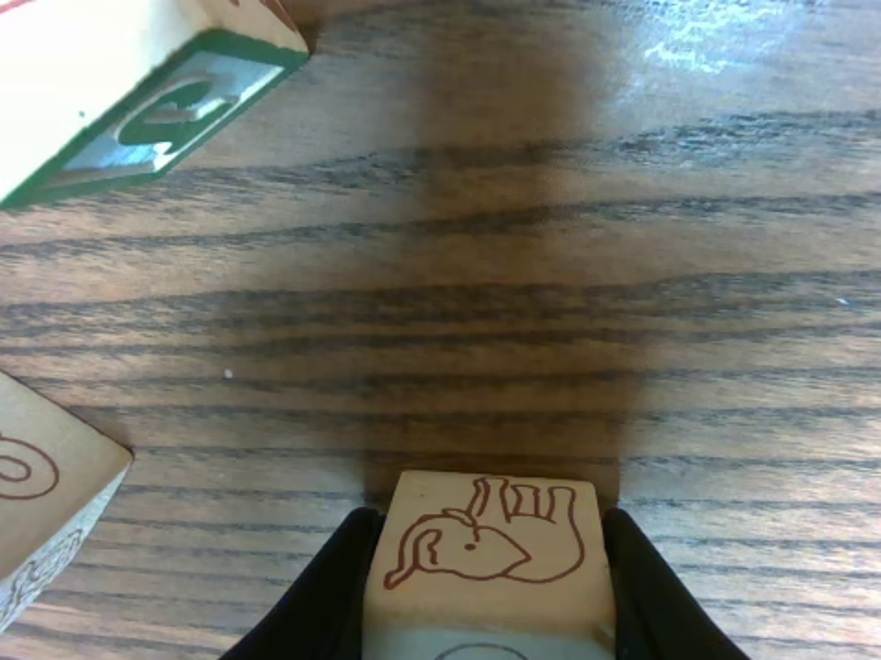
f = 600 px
On screen, relative to the cube near [63, 94], is the reddish drawing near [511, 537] up or down?
A) up
B) down
B)
On the image's horizontal axis, does the cube near [63, 94] fall left or right of the reddish drawing?
A) left
B) right
A)
Looking at the cube near [63, 94], would the reddish drawing have to come closer to the camera or go farther from it to end up there?
A) farther
B) closer
B)
